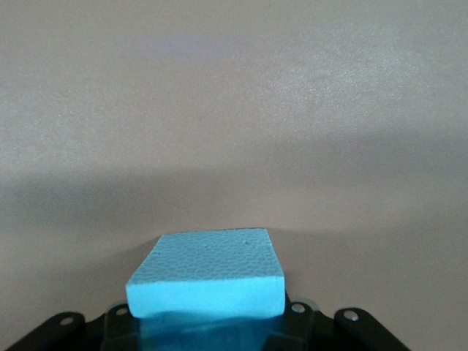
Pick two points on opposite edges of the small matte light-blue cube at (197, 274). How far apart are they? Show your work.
True span ≈ 5.7 cm
Endpoints: (132, 275), (283, 273)
Span in the image = √((283 − 132)² + (275 − 273)²) = 151 px
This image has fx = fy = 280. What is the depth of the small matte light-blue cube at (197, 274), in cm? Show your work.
Distance = focal length × true span / span in the image = 280 × 5.7 / 151 = 10.6 cm
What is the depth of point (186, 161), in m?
0.15
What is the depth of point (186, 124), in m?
0.15
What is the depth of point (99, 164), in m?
0.15
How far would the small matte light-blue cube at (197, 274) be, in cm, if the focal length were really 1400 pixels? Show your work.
Distance = focal length × true span / span in the image = 1400 × 5.7 / 151 = 52.8 cm
